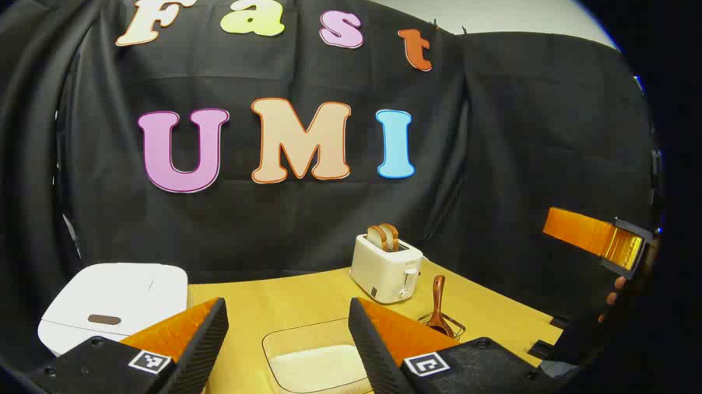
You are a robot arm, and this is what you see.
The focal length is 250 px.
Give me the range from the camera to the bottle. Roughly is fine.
Bottle not found
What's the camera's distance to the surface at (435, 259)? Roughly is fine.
93 cm
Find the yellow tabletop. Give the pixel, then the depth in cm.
(277, 299), 59 cm
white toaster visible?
Yes
